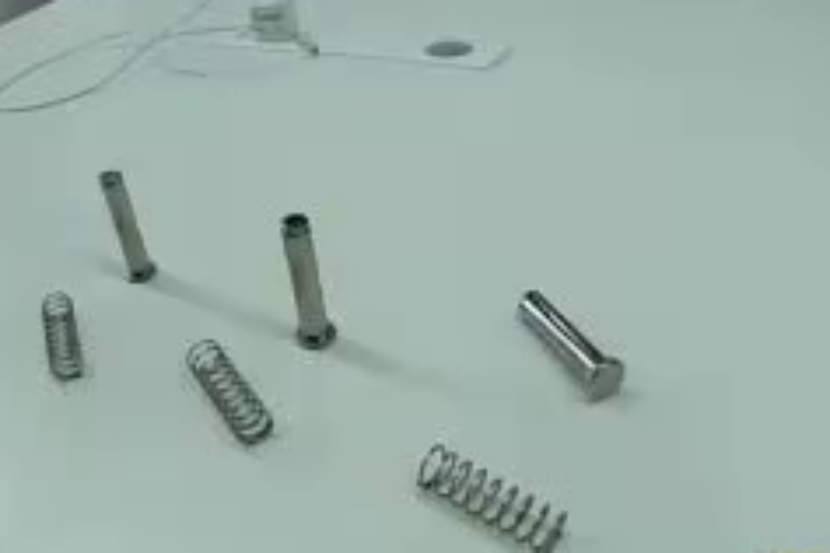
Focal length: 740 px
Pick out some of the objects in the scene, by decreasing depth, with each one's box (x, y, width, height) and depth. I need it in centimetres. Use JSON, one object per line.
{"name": "white power strip", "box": [200, 28, 311, 42], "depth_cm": 58.7}
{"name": "metal spring", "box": [42, 290, 42, 92], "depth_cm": 31.9}
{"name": "metal cylindrical pin", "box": [280, 214, 56, 136], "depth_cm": 30.2}
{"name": "metal spring", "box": [186, 340, 87, 104], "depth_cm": 29.0}
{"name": "metal cylindrical pin", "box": [518, 290, 105, 112], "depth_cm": 25.3}

